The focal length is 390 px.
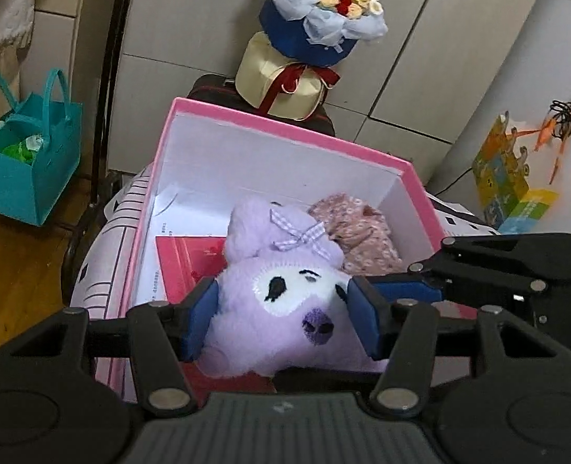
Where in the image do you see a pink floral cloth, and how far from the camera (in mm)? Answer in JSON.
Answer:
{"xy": [360, 233], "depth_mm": 301}

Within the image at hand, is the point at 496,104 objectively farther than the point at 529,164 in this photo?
Yes

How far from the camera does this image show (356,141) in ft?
3.794

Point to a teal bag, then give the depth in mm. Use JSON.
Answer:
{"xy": [26, 165], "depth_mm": 671}

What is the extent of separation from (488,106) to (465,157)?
18.6cm

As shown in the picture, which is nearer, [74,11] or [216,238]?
[216,238]

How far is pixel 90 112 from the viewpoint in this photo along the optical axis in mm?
1079

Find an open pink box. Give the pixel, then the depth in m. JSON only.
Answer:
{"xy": [277, 125], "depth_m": 0.291}

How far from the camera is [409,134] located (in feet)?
3.791

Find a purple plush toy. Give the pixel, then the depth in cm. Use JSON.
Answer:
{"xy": [261, 239], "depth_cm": 18.2}

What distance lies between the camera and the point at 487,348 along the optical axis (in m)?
0.075

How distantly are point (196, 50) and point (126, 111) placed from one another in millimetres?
262

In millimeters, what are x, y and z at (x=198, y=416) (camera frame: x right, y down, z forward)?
(-13, 29, 56)

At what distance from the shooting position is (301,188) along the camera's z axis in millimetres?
333

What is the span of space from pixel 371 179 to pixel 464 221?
0.326 meters

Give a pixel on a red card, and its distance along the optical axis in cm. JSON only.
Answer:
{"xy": [188, 259], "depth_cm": 30.4}

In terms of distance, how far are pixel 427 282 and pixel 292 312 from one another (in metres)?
0.071

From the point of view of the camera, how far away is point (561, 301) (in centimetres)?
13.3

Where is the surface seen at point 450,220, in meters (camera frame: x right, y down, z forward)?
(0.251, -0.014, 0.558)

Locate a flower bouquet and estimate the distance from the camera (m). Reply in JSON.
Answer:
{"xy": [318, 9], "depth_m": 0.596}

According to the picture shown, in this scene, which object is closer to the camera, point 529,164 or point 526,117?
point 529,164

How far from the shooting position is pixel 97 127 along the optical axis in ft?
2.625

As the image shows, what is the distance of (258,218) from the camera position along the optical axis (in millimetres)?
189
